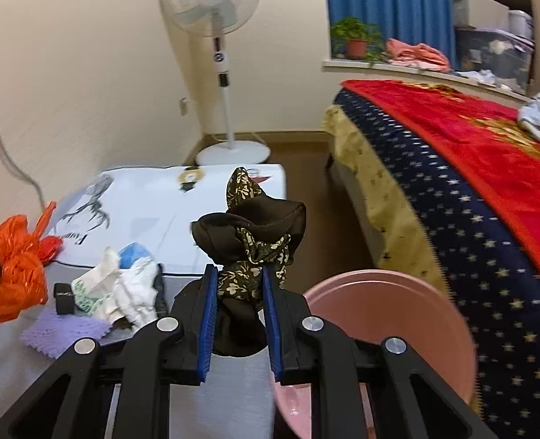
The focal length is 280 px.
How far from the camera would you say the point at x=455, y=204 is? about 0.306 meters
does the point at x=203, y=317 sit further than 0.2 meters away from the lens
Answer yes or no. no
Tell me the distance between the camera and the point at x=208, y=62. about 1.327 meters
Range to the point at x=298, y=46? about 1.280 meters
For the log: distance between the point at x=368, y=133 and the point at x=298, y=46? about 0.961 meters
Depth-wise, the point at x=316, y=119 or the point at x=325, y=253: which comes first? the point at x=325, y=253
